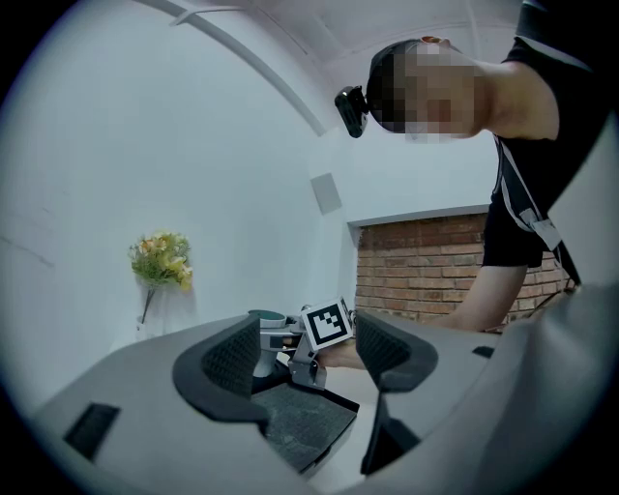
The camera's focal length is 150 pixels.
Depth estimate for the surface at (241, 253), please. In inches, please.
19.6
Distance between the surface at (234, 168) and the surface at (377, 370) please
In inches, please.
25.2
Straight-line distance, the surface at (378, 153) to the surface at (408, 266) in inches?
29.8
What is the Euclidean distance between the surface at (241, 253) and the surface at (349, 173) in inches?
34.1
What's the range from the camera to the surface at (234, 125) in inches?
18.3
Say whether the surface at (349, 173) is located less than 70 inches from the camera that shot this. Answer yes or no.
Yes.
